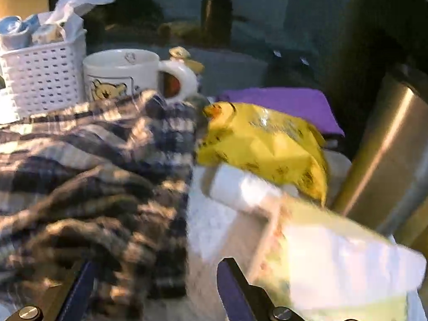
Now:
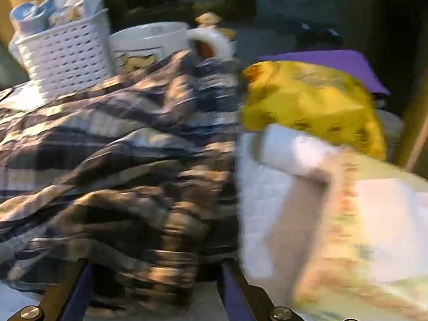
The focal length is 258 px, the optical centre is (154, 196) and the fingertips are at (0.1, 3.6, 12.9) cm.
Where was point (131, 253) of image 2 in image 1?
[92, 274]
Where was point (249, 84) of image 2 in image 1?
[208, 121]
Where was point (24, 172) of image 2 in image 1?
[0, 193]
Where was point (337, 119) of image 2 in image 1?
[285, 162]
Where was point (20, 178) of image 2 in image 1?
out of view
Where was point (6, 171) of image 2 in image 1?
out of view
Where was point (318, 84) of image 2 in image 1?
[271, 130]
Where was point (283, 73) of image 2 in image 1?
[240, 117]
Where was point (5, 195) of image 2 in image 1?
out of view
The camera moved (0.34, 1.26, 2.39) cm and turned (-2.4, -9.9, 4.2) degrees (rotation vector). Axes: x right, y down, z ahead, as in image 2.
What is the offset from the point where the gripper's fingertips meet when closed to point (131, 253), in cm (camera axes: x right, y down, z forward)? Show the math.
In image 1: (92, 274)
Lens distortion: too large to triangulate
Depth ≈ 11.8 cm
Right of the camera = (x - centre x) × depth / focal length = (131 - 154) × 11.8 / 258 = -1.1 cm
Down from the camera = (y - centre y) × depth / focal length = (253 - 196) × 11.8 / 258 = 2.6 cm
Offset = (right, down, depth) - fingertips = (-1.1, 2.6, 11.8) - (0.1, 3.6, 12.9) = (-1.2, -1.0, -1.1) cm
Would the fingertips close on that exact spot? maybe
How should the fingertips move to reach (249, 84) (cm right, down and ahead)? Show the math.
In image 1: (208, 121)
Lens distortion: too large to triangulate
Depth ≈ 21.1 cm
Right of the camera ≈ 8.7 cm
Down from the camera ≈ -10.3 cm
Offset = (right, down, depth) - fingertips = (8.7, -10.3, 21.1) - (0.1, 3.6, 12.9) = (8.6, -13.9, 8.2) cm
Would the fingertips close on that exact spot? no
